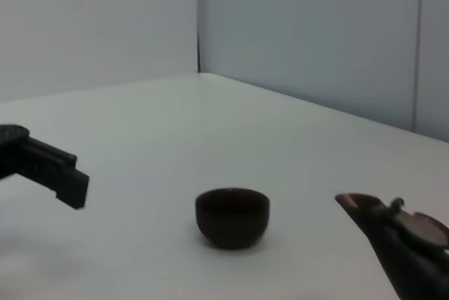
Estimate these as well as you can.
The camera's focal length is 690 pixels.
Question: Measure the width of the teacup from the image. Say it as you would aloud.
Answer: five centimetres

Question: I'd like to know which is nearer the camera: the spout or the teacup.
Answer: the spout

